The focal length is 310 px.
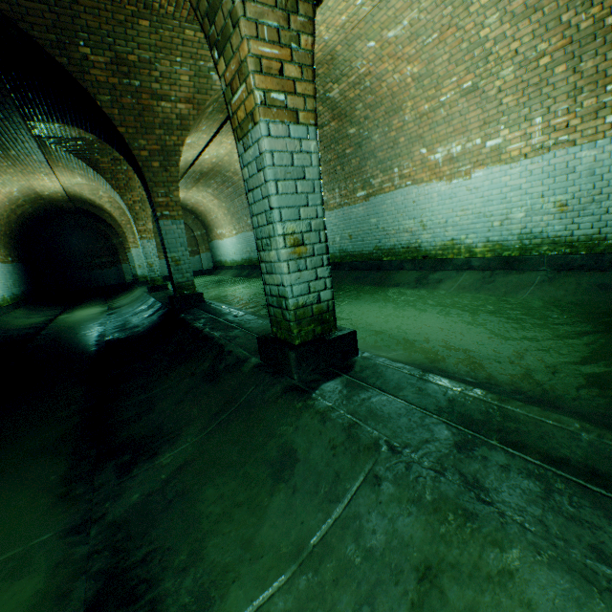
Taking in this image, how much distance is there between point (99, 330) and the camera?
786 centimetres

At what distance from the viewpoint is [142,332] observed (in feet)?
19.8

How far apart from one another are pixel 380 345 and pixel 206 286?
43.3ft

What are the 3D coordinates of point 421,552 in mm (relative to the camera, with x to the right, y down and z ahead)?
(399, 853, 1061)

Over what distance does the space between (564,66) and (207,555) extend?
667 centimetres

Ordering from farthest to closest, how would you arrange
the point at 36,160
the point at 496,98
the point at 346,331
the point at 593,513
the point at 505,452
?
the point at 36,160, the point at 496,98, the point at 346,331, the point at 505,452, the point at 593,513

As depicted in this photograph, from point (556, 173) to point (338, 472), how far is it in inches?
224

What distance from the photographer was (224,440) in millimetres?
2088

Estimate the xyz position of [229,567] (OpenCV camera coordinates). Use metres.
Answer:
(-0.32, 1.11, 1.30)

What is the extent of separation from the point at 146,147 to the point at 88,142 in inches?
151

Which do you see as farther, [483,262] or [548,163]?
[483,262]

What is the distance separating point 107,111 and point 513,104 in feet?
21.8

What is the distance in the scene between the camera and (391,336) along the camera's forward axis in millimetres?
3990

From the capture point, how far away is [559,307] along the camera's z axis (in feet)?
13.5

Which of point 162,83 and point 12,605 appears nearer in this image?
point 12,605

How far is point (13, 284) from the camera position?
12.8 meters

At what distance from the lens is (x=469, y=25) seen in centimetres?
459

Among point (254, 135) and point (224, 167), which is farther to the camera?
point (224, 167)

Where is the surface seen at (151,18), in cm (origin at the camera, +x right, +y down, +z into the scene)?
(-218, -406, 432)

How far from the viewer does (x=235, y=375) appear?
2.74m

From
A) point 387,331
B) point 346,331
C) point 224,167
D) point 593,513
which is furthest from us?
point 224,167

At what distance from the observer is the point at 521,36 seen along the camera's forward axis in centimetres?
437

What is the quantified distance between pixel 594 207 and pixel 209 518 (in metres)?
6.05
